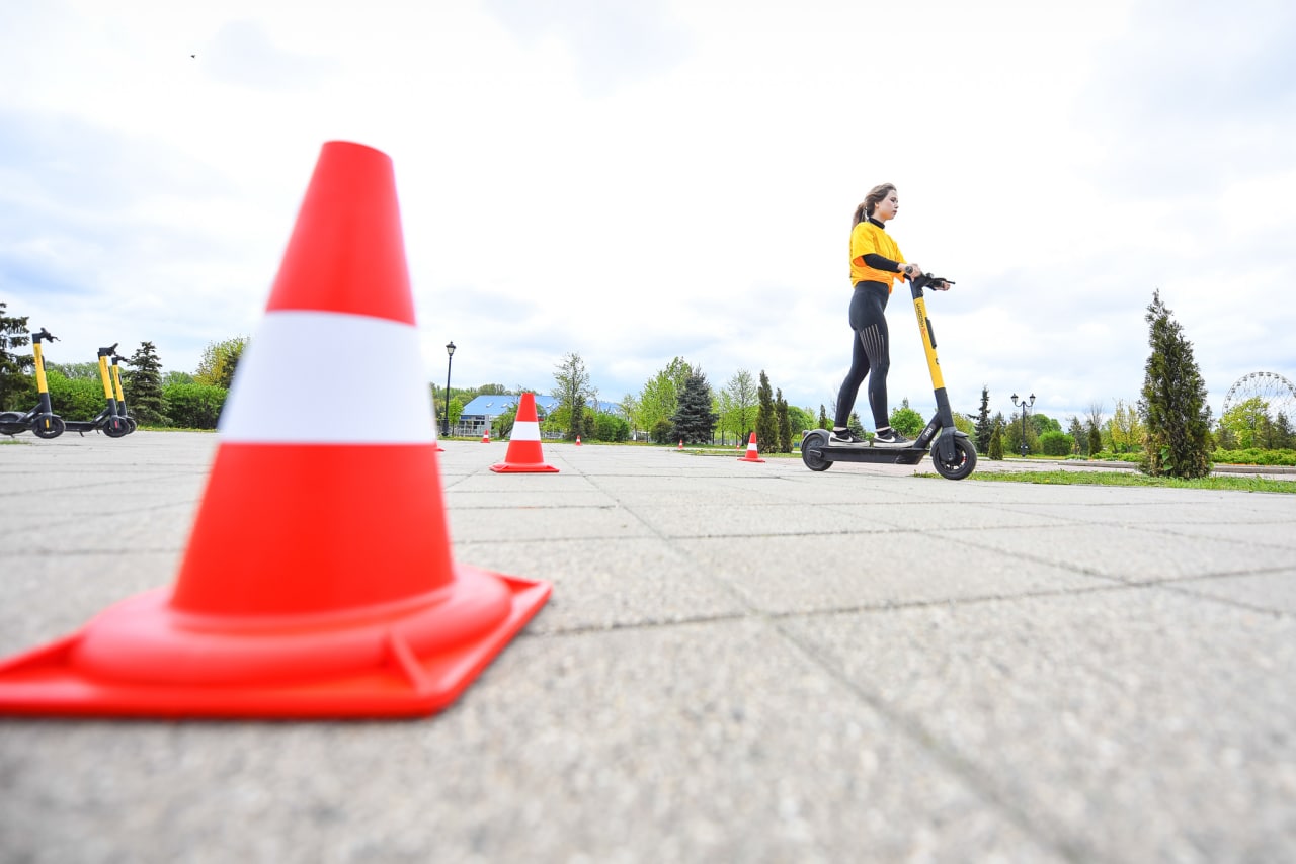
**Say the depth of the electric scooter near 928,439. Answer in feet.**
13.9

**How far off is the distant traffic cone near 523,443 from whoever took this picture in feet?**
13.4

**For the woman riding scooter near 870,315 and the point at 386,497, whose distance to the camera is larger?**
woman riding scooter near 870,315

**i need the depth for the point at 336,286
Answer in feet.**
4.7

**The point at 241,535 is how far from the camera in feet?**
4.4

**Could you estimate how far the point at 387,545 is from the camera in feet?**
4.5

